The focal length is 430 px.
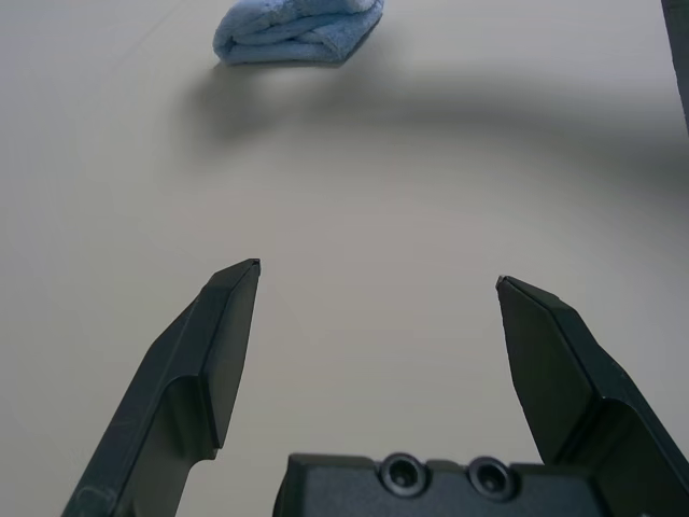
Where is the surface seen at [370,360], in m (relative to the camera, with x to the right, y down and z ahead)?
(0.014, 0.051, 0.218)

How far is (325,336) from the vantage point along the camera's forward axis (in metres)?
0.234

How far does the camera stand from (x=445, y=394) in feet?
0.649

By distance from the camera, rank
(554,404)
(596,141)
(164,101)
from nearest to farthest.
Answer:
(554,404) → (596,141) → (164,101)

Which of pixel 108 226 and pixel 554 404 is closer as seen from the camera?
pixel 554 404

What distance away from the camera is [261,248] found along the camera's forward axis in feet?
0.939

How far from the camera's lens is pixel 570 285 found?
0.728 feet

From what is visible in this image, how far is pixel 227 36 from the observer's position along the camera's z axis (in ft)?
1.284

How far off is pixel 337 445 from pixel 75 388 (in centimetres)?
17.1

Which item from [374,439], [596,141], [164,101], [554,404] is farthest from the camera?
[164,101]

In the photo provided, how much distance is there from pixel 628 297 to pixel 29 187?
0.471 meters

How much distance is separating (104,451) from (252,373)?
17.5 centimetres

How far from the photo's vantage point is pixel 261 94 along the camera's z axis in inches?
15.42

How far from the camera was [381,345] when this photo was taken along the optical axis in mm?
222

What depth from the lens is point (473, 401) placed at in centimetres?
19.3

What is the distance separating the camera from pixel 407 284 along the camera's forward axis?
0.242m

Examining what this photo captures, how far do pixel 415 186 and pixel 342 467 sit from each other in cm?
24.3

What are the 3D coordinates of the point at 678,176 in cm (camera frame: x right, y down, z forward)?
(19.7, -5.0, 24.8)

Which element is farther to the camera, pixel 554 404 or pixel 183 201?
pixel 183 201

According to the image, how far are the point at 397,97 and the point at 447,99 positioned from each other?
0.133 ft

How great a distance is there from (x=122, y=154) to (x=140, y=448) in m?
0.382

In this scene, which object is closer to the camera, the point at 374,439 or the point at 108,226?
the point at 374,439

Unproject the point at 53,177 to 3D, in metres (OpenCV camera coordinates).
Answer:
(-0.266, -0.077, 0.386)
